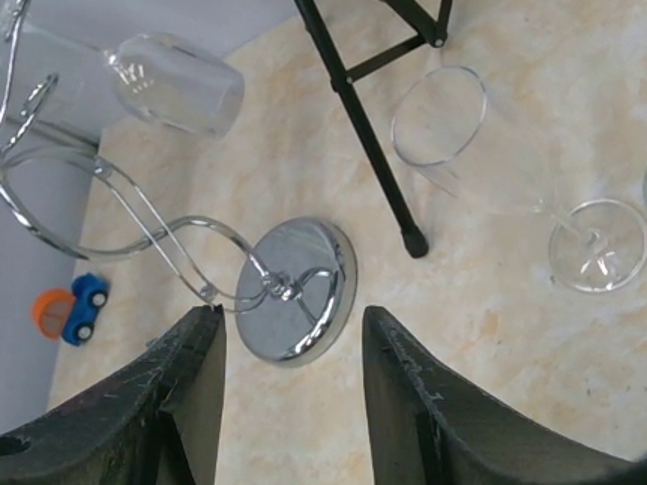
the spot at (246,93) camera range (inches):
32.0
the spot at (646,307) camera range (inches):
16.7
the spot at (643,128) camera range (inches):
18.2
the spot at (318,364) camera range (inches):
23.4
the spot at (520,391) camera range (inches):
18.2
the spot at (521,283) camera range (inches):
19.2
